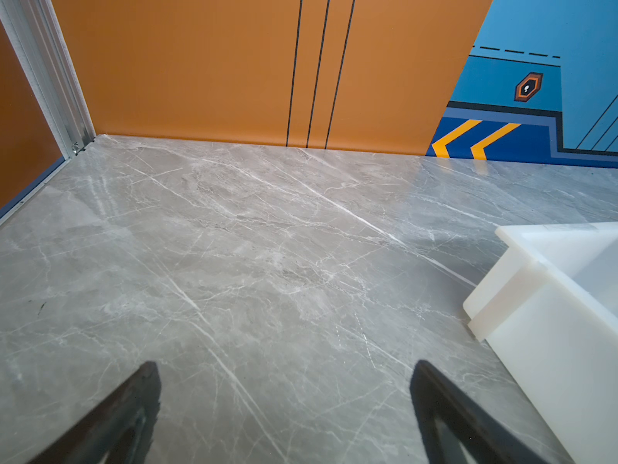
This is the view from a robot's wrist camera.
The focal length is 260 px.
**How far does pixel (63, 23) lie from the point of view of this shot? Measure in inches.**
12.5

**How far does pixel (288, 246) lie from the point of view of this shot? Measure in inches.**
10.2

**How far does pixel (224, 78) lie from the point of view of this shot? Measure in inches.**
15.4

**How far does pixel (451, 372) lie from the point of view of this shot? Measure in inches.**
7.6

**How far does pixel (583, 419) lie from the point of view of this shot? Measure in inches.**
6.2

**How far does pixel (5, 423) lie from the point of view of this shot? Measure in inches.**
5.0

